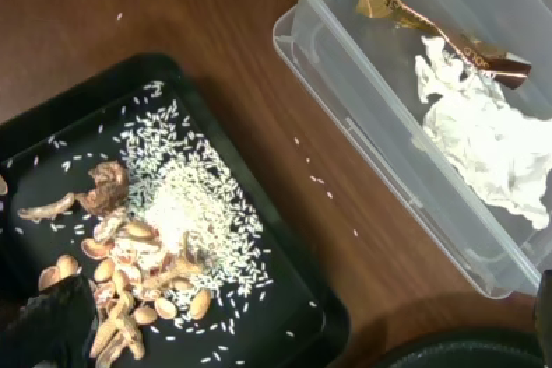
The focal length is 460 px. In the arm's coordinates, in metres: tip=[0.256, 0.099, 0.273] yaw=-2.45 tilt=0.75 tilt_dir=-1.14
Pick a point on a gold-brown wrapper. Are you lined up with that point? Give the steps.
Gold-brown wrapper: at (379, 4)
Going straight down, the gripper lands at: (233, 270)
Error right in the picture ≈ 0.119 m
Error up in the picture ≈ 0.240 m
Picture right, in the arm's axes = (cos(yaw), sin(yaw)) = (cos(-2.45), sin(-2.45)) = (-0.770, -0.638)
Picture up, in the arm's axes = (-sin(yaw), cos(yaw)) = (0.638, -0.770)
Move = error right × picture right + error up × picture up = 0.119 × (-0.770, -0.638) + 0.240 × (0.638, -0.770) = (0.061, -0.261) m
Goal = tip + move = (0.256, 0.099) + (0.061, -0.261) = (0.317, -0.162) m
Length of the move = √(0.061² + (-0.261)²) = 0.268 m
Lined up (within 0.02 m)? 0.268 ≥ 0.02, so no
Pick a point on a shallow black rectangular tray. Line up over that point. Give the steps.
Shallow black rectangular tray: at (6, 256)
Going straight down, the gripper lands at: (233, 270)
Error right in the picture ≈ -0.163 m
Error up in the picture ≈ 0.007 m
Picture right, in the arm's axes = (cos(yaw), sin(yaw)) = (cos(-2.45), sin(-2.45)) = (-0.770, -0.638)
Picture up, in the arm's axes = (-sin(yaw), cos(yaw)) = (0.638, -0.770)
Move = error right × picture right + error up × picture up = -0.163 × (-0.770, -0.638) + 0.007 × (0.638, -0.770) = (0.130, 0.099) m
Goal = tip + move = (0.256, 0.099) + (0.130, 0.099) = (0.386, 0.198) m
Length of the move = √(0.130² + 0.099²) = 0.163 m
Already lined up (within 0.02 m)? 0.163 ≥ 0.02, so no
